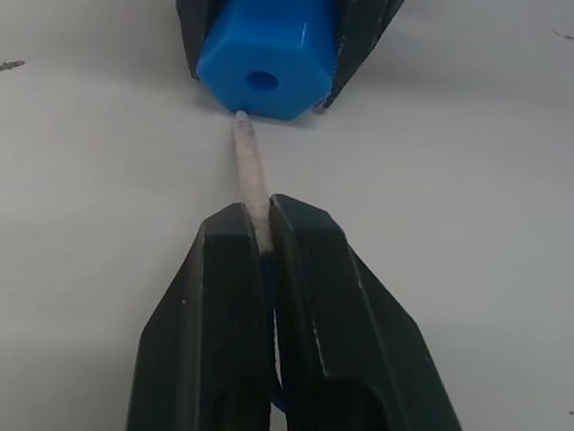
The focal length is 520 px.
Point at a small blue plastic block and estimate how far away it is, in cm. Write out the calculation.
Position in the image: (267, 62)
Edge pixels: (216, 20), (335, 42)
Apparent span = √((335 − 216)² + (42 − 20)²) = 121 px
True span ≈ 2.5 cm
Distance = focal length × true span / apparent span = 520 × 2.5 / 121 = 10.7 cm
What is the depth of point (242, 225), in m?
0.079
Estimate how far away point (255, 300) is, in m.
0.065
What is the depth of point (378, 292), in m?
0.069
